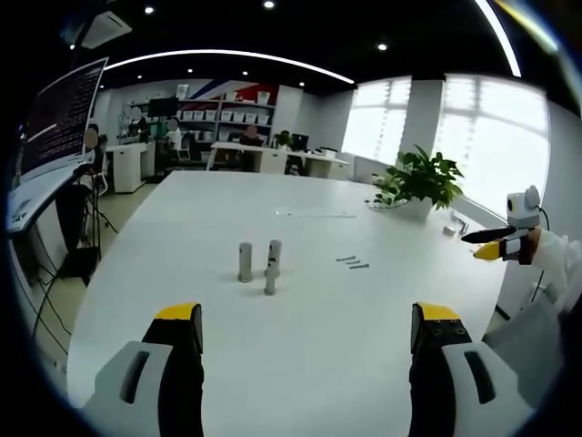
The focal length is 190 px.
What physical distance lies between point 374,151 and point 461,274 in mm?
3516

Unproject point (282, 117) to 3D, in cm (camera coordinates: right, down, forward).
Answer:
(-61.7, -296.7, 490.6)

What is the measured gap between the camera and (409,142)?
254.7cm

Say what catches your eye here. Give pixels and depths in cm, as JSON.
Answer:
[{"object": "table", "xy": [350, 263], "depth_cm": 40.7}]

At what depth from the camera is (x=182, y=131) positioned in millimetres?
3960

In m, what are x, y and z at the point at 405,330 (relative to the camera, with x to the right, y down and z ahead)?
(0.164, 0.174, 0.247)

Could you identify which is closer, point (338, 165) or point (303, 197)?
point (303, 197)

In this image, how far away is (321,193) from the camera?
0.904m

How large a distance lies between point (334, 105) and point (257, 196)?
5.155 meters

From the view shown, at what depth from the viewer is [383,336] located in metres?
0.234

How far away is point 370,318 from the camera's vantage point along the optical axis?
0.880 ft

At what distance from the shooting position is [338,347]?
0.214m

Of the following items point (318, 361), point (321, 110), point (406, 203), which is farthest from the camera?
point (321, 110)

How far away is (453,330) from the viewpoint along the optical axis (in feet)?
0.207

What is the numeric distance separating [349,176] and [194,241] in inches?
138.29

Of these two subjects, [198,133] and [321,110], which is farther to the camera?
[321,110]

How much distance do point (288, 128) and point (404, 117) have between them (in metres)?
3.377

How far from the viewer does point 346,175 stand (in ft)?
11.185
